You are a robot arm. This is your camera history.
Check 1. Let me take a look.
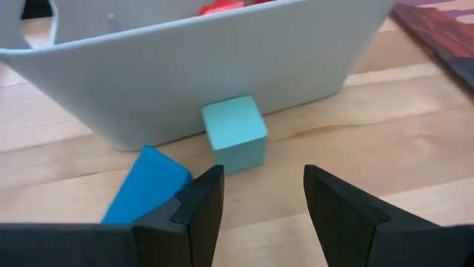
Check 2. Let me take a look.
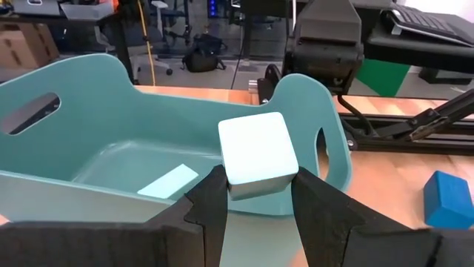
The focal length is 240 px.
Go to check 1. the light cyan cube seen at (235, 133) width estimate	3.3 cm
